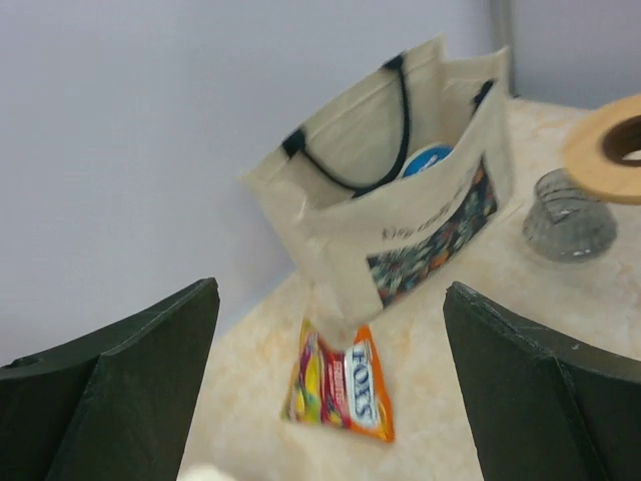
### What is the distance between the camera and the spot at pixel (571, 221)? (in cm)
46.9 cm

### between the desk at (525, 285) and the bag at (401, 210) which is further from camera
the desk

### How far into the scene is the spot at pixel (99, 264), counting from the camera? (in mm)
513 mm

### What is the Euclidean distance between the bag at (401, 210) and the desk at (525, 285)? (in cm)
23.8 cm

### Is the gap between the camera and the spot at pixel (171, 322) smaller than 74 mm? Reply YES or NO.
NO

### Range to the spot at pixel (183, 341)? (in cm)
11.6 cm

